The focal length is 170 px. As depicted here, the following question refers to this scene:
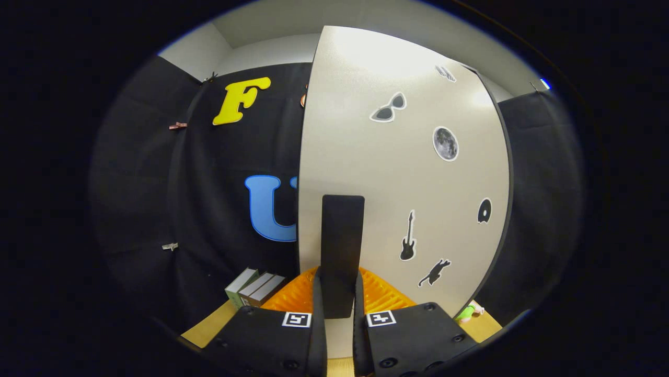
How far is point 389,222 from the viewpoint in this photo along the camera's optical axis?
16.0cm

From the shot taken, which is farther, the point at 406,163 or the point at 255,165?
the point at 255,165

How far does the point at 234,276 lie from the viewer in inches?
22.97

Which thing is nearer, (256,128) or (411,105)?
(411,105)

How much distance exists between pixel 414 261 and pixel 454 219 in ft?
0.243

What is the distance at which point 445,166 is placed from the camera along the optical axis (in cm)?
16.0

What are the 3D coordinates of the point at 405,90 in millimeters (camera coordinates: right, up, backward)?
(74, 133, -146)

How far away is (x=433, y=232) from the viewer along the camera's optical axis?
0.549 feet

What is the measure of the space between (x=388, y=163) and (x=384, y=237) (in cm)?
8.3

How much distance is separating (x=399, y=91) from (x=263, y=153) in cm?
57.0

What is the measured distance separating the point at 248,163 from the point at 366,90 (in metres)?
0.582

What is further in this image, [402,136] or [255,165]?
[255,165]

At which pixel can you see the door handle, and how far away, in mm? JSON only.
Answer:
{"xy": [342, 252], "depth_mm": 119}

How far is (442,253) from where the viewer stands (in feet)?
0.565

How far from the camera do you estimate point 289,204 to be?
0.601 metres

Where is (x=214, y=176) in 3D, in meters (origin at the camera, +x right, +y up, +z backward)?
(-0.519, 0.090, -0.580)

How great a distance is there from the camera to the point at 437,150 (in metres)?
0.157

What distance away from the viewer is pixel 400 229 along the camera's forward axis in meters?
0.162
